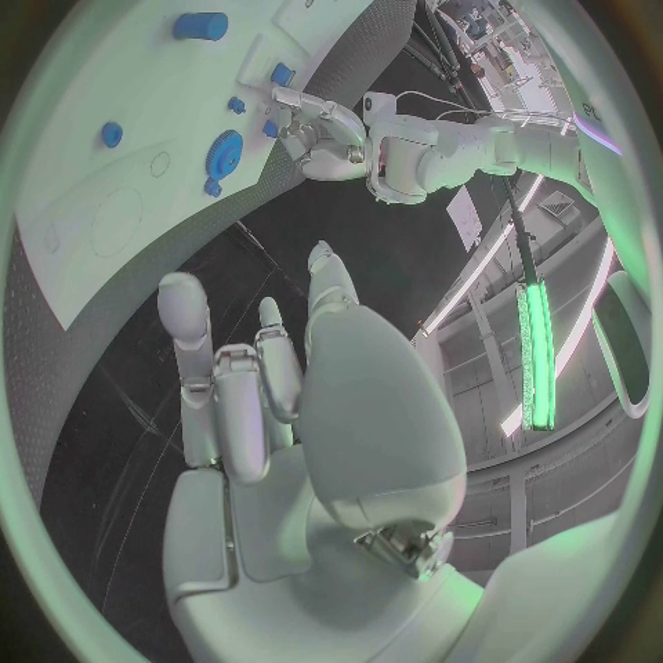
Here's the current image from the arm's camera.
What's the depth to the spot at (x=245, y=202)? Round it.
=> Around 0.37 metres.
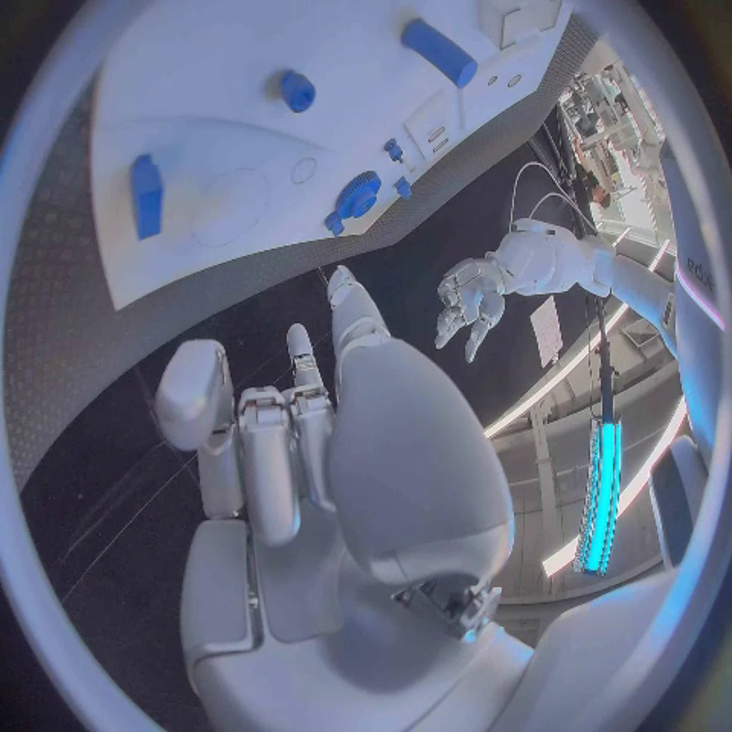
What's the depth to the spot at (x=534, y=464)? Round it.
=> Around 2.16 metres.
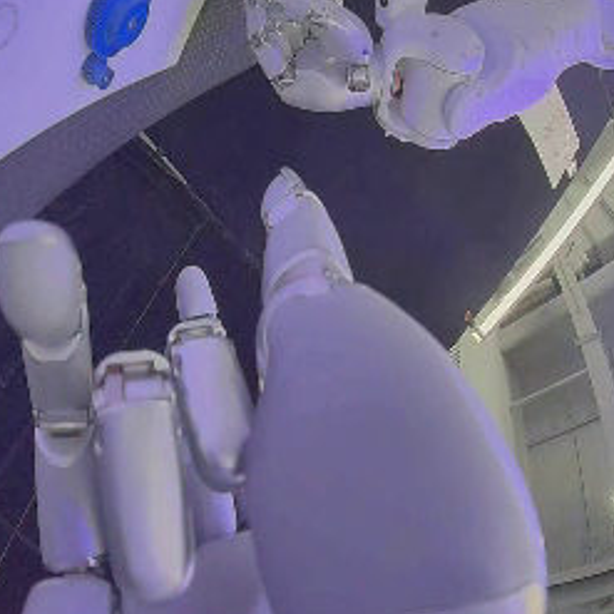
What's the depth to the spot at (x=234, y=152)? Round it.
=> Around 0.97 metres.
